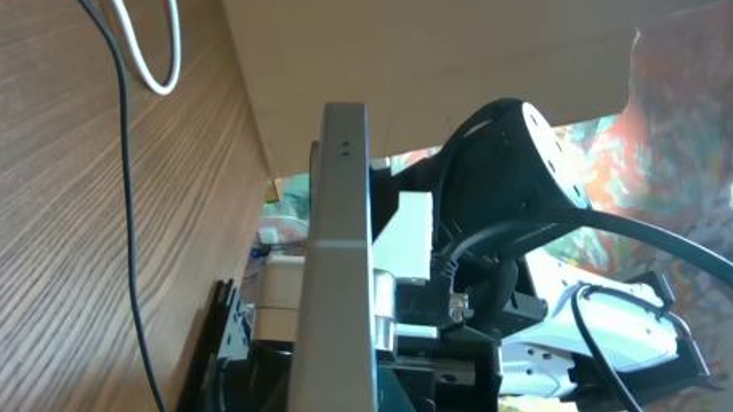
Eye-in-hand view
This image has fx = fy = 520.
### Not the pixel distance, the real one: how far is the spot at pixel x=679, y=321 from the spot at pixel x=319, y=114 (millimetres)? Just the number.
641

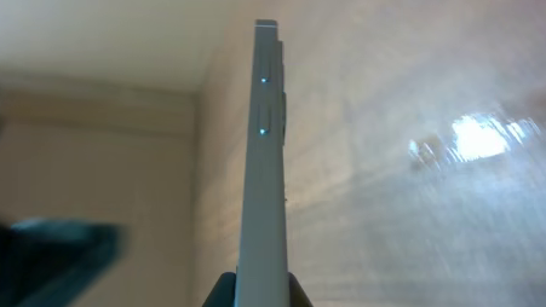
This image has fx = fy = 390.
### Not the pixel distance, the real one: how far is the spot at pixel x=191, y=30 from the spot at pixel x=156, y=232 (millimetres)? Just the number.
416

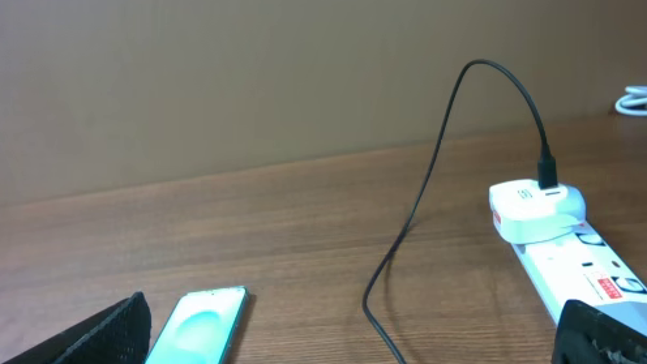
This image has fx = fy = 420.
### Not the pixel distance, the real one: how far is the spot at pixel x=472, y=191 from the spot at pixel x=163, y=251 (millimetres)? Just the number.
364

